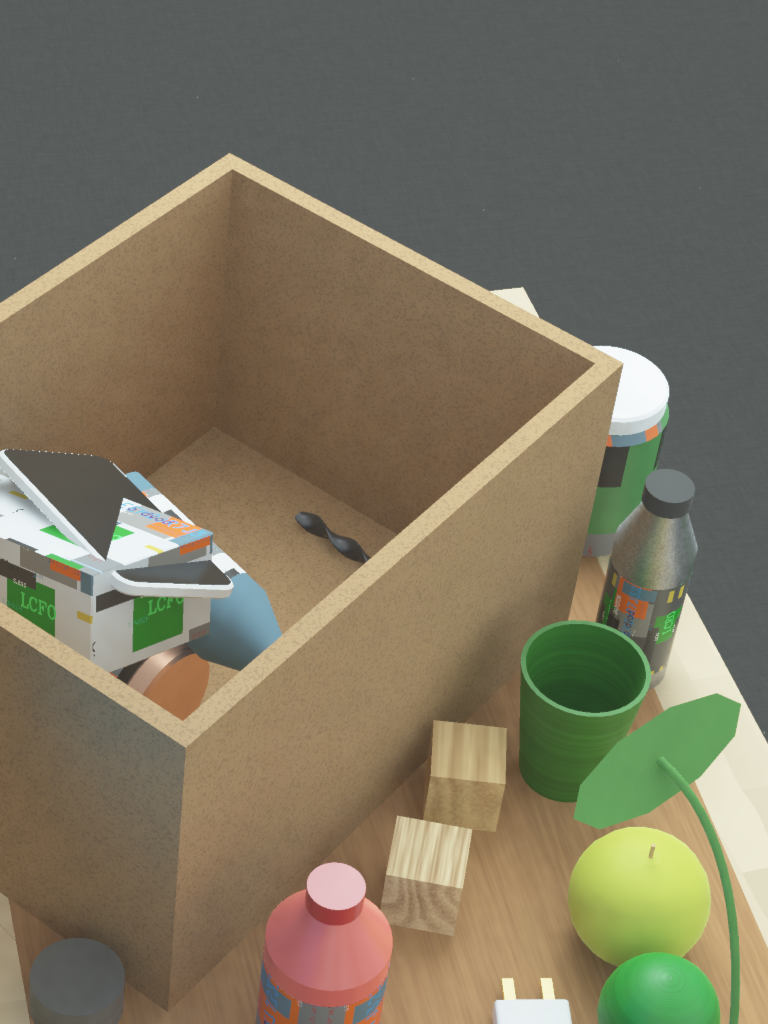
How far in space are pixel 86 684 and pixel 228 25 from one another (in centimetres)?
245.3

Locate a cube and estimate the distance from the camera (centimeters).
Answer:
[425,875], 137.4 centimeters

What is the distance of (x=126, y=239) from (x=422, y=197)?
183.0cm

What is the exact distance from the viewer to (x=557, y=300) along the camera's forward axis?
3.147 metres

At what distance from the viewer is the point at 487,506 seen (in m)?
1.372

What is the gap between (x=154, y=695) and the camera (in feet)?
4.661

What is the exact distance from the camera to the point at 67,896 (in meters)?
1.344

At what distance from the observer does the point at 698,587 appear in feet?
9.145

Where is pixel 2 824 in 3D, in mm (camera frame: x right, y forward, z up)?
(-210, 1347, -172)

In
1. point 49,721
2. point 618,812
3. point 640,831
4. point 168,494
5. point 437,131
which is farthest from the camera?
point 437,131

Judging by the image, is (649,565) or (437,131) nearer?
(649,565)

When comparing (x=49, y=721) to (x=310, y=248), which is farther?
(x=310, y=248)

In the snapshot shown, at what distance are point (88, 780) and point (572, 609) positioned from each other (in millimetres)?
441

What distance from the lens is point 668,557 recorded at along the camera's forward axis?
4.841 feet

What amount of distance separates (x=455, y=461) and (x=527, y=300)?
1.019ft

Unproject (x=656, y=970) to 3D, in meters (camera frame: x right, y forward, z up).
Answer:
(0.146, 1.315, -0.246)

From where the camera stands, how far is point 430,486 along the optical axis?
158.7 centimetres

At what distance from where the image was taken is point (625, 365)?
159.3 centimetres
